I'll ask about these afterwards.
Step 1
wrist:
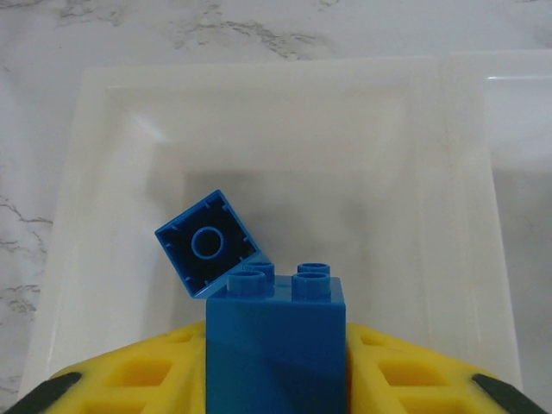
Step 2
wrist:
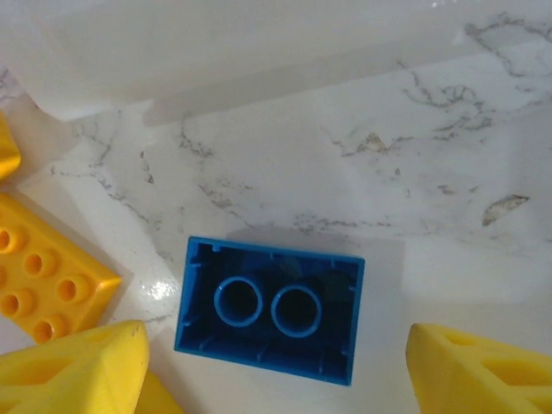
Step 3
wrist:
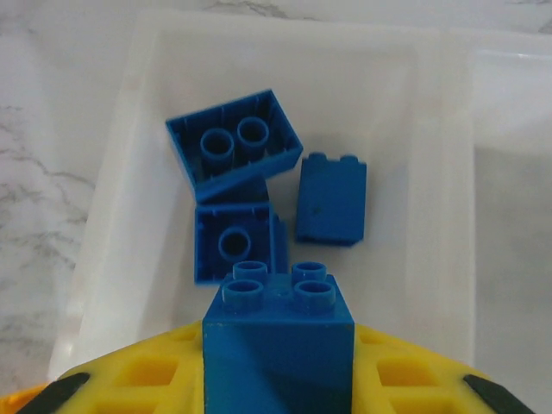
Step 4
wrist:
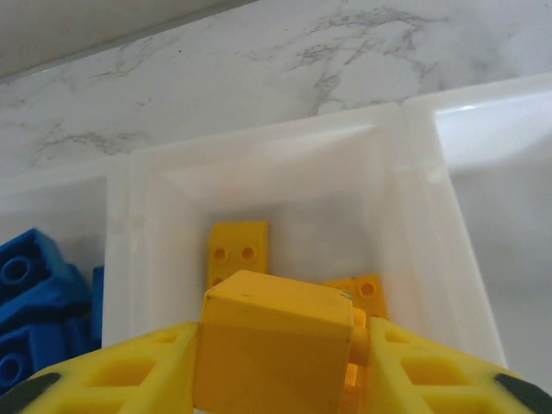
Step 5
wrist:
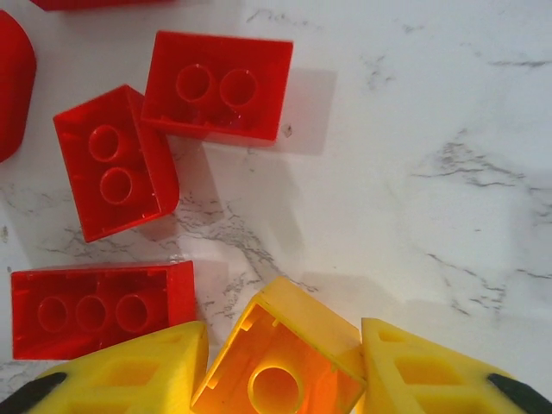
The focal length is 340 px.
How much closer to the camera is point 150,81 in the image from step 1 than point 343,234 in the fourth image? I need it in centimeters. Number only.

8.6

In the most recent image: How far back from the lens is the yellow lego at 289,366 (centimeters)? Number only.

7.7

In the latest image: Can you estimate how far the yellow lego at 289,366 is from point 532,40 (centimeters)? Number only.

13.0

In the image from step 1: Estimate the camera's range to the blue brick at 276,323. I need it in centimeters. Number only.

7.3

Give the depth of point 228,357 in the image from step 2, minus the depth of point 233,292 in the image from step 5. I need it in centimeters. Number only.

-4.2

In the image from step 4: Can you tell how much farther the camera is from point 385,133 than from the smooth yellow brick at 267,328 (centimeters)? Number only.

5.4

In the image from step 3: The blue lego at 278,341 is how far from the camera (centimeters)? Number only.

7.1

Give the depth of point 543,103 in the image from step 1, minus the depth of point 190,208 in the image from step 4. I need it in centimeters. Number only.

-6.6

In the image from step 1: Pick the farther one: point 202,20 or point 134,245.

point 202,20

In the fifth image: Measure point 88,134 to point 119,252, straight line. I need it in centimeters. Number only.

4.8

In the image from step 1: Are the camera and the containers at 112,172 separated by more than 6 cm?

Yes

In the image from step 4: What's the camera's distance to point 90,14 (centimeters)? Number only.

27.6

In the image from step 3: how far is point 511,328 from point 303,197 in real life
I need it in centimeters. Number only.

13.1

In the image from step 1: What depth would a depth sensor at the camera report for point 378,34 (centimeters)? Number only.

20.1

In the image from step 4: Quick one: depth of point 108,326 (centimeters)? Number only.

13.1

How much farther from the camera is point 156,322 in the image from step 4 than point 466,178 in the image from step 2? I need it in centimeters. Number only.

3.1

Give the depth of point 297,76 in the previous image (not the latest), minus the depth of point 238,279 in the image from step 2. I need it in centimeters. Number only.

15.4

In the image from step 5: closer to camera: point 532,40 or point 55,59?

point 532,40

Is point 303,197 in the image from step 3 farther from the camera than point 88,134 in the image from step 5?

Yes

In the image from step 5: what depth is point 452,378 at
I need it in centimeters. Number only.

6.6

